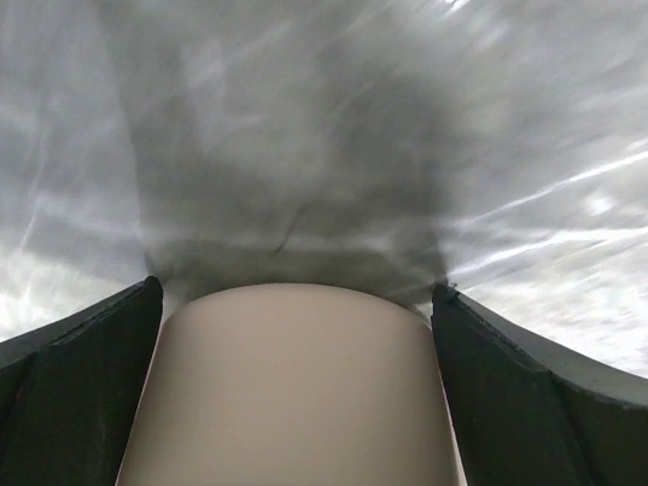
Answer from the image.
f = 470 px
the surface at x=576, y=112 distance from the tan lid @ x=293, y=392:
8.6 centimetres
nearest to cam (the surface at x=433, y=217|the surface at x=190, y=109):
the surface at x=190, y=109
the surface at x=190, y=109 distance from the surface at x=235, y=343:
5.7 centimetres
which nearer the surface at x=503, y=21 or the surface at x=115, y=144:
the surface at x=503, y=21
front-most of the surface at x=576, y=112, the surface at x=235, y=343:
the surface at x=576, y=112
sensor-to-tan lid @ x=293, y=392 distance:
10.8 centimetres
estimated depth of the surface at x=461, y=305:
12.4 centimetres
